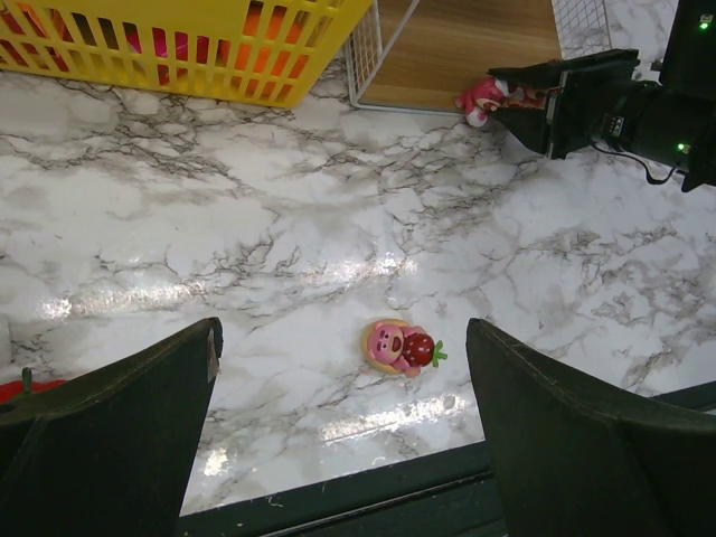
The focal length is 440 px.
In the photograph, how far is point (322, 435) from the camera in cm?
40.3

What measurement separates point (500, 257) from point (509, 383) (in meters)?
0.41

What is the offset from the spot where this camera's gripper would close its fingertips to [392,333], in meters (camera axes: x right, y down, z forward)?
(0.035, 0.036, 0.253)

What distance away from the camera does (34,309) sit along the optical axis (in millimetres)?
344

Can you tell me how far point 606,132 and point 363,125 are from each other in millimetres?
232

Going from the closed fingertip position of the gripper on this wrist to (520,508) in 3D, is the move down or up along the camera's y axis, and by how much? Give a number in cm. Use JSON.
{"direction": "down", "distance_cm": 3.6}

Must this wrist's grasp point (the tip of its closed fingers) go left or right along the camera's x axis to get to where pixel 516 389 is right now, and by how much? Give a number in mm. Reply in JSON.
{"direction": "right", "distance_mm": 43}

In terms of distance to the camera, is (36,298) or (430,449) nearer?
(36,298)

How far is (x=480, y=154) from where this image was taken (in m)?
0.51

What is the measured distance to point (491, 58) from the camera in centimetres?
52.5

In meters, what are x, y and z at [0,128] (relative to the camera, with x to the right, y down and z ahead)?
(-0.296, -0.120, 0.356)

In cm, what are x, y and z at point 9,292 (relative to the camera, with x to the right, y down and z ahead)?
(-27.6, 1.5, 34.0)

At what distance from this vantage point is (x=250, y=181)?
0.42m

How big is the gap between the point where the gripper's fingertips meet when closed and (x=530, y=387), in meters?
0.07

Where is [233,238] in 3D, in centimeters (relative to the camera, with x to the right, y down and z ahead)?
(-11.8, -3.2, 40.3)

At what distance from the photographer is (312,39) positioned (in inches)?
12.70

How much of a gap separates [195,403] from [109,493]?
43 millimetres

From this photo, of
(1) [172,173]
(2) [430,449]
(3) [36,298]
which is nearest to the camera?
(3) [36,298]

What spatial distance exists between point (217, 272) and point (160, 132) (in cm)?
13.8

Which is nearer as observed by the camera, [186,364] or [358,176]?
[186,364]

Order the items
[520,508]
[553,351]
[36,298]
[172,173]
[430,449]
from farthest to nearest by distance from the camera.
[553,351], [430,449], [172,173], [36,298], [520,508]

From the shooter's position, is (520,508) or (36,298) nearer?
(520,508)

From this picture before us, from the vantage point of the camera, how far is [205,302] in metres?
0.39

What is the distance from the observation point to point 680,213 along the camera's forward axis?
0.61 metres

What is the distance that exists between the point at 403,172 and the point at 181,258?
0.24 meters

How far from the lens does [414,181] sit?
1.563 ft

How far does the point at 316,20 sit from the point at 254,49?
60mm
